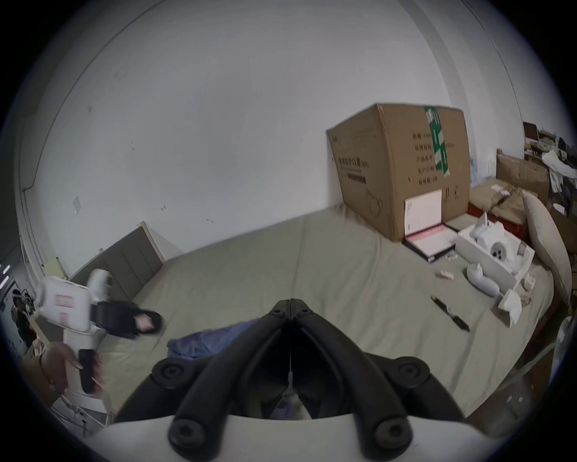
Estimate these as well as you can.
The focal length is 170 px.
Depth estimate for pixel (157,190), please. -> 39.9 inches
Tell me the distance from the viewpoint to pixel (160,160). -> 36.5 inches
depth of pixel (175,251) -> 48.1 inches
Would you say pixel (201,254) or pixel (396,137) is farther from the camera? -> pixel (201,254)
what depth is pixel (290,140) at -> 37.7 inches
